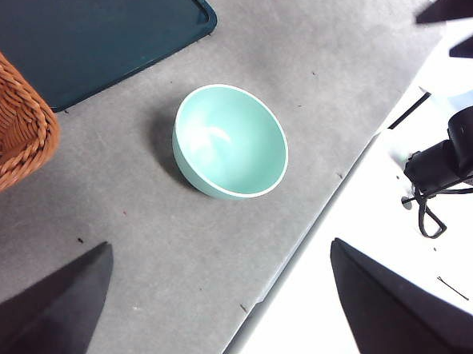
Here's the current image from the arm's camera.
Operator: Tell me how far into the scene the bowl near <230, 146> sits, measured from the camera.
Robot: about 40.7 cm
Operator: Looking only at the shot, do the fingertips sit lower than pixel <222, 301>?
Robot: no
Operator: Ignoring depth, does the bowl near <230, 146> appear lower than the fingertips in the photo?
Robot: no
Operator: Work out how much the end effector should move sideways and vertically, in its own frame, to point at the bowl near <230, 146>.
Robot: 0.7 cm to the right, 5.4 cm down
